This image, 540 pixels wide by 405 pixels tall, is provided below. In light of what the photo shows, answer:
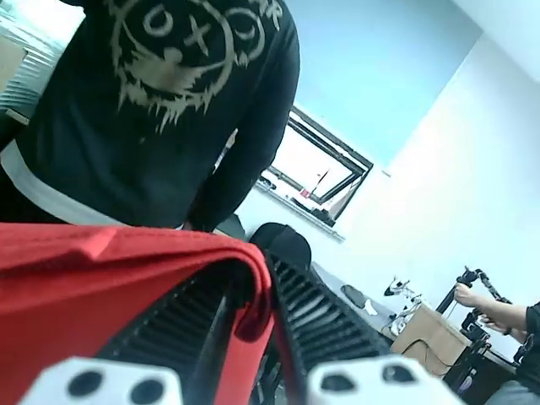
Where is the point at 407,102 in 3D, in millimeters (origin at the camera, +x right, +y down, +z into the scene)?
(997, -662, 2702)

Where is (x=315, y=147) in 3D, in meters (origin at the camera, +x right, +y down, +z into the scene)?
(0.372, -0.369, 2.850)

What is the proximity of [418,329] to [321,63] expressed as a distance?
1.77 meters

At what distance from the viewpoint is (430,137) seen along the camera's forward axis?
278.6cm

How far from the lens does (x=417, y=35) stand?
2626 millimetres

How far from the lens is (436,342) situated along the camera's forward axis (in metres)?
1.79

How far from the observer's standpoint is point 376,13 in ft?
8.46

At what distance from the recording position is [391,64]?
264.9 cm

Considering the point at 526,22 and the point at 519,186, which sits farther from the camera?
the point at 519,186

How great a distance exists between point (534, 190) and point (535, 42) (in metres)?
1.08

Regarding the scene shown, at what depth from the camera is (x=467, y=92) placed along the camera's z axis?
9.021 ft

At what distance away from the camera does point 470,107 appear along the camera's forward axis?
277.4 cm

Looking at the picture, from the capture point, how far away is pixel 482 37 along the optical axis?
268.2cm

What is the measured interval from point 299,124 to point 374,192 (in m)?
0.76

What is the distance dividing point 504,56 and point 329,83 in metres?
1.27

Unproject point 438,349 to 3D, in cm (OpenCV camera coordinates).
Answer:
(79.4, 70.2, 176.5)

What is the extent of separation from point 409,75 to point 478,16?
0.58 m

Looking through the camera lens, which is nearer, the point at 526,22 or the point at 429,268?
the point at 526,22

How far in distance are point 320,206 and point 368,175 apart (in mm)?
421

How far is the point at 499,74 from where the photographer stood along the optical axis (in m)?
2.74
